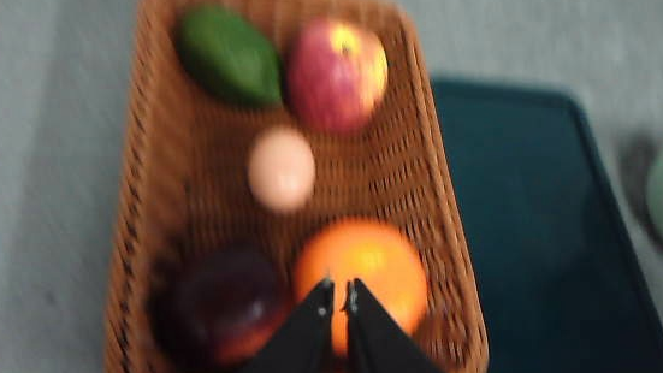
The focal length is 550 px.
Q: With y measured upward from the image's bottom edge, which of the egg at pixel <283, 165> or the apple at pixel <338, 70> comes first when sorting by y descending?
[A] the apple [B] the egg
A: A
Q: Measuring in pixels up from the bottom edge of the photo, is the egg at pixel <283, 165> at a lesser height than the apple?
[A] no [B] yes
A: B
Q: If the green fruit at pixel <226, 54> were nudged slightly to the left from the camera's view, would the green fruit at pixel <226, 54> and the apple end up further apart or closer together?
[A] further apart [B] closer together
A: A
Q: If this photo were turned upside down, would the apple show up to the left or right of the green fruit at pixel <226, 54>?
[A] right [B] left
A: B
